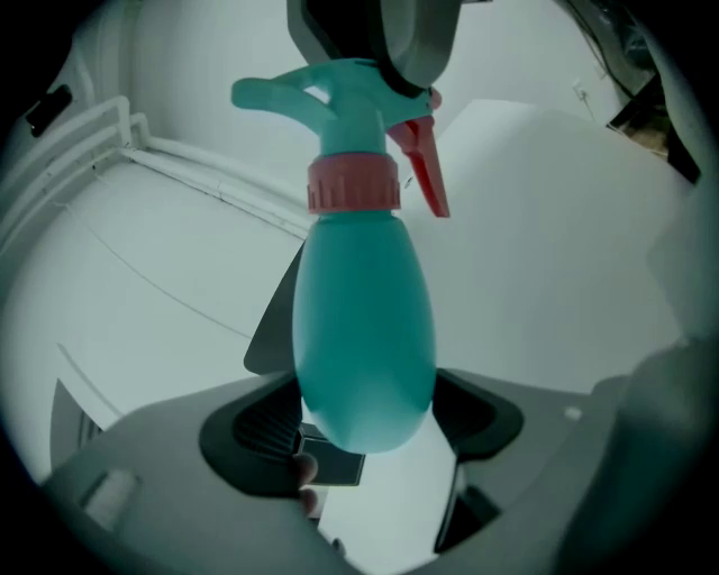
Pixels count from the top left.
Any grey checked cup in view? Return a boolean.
False

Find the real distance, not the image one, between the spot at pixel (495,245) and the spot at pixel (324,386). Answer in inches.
10.1 in

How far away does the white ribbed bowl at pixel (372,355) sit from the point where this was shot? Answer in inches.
Can't see any white ribbed bowl

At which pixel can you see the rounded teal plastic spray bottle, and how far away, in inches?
(364,325), 2.1 in

